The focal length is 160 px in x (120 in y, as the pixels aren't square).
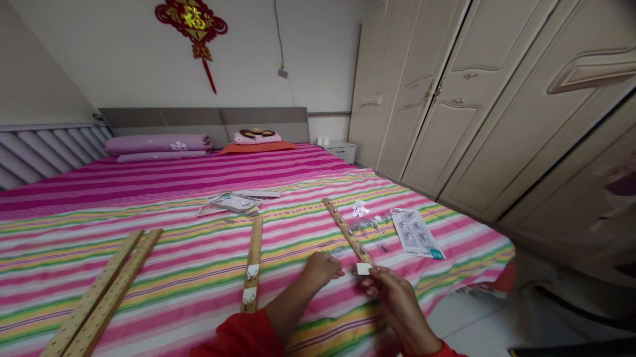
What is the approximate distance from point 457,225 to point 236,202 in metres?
0.831

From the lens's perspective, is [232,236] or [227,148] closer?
[232,236]

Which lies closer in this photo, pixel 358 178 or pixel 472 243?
pixel 472 243

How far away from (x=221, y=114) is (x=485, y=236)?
2.324 m

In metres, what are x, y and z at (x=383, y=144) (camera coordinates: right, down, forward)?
(0.888, -0.572, 1.899)

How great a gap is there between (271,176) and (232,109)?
52.75 inches

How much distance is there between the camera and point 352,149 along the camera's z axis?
233.8cm

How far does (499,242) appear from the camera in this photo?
1.658 feet

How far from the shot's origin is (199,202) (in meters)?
0.697

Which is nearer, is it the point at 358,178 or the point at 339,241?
the point at 339,241

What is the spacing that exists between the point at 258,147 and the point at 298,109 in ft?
2.757

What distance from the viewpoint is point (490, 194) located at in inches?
42.88

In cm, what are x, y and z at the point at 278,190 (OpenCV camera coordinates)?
(-16.7, 7.3, 80.0)

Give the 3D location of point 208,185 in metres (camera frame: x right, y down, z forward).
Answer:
(-0.598, 0.039, 0.912)

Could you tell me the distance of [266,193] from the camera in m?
0.739

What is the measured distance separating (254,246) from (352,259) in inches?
11.12

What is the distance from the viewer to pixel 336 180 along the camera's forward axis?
0.884 metres

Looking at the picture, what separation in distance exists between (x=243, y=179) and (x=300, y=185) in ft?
1.287

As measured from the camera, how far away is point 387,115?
67.62 inches

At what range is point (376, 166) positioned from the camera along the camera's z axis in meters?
2.145

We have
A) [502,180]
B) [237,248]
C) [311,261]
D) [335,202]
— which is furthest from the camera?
[502,180]

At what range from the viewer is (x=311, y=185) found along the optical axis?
831 millimetres

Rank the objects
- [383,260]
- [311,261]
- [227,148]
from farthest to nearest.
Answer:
[227,148]
[383,260]
[311,261]
